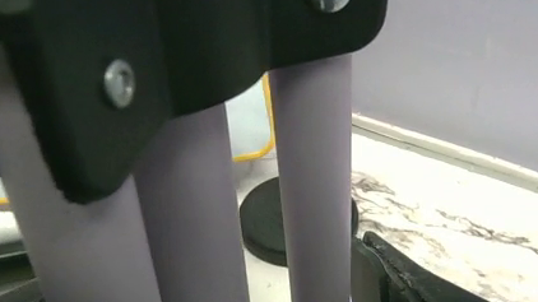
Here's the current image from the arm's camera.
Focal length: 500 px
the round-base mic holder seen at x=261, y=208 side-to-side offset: 0.005 m right.
